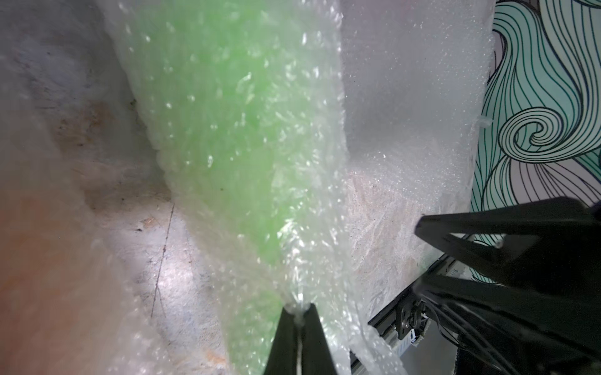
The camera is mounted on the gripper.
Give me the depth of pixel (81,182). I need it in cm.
about 11.2 centimetres
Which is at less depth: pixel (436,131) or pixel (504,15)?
pixel (436,131)
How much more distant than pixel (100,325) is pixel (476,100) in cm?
about 30.5 centimetres
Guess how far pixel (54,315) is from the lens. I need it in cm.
about 11.3 centimetres
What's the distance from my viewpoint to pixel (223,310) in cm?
about 16.9 centimetres
